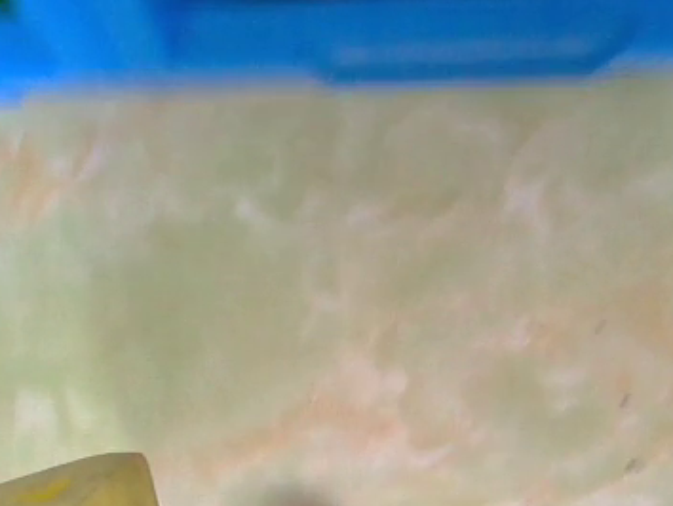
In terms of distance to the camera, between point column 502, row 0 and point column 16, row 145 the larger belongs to point column 16, row 145.
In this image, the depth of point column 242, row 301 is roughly 226 millimetres.
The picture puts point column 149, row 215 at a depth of 228 millimetres.
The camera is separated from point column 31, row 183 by 233 millimetres.
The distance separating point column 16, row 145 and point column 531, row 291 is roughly 160 millimetres.
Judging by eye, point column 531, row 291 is 212 millimetres from the camera.
